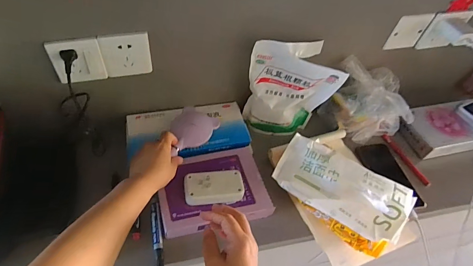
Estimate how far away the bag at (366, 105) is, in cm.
69.8
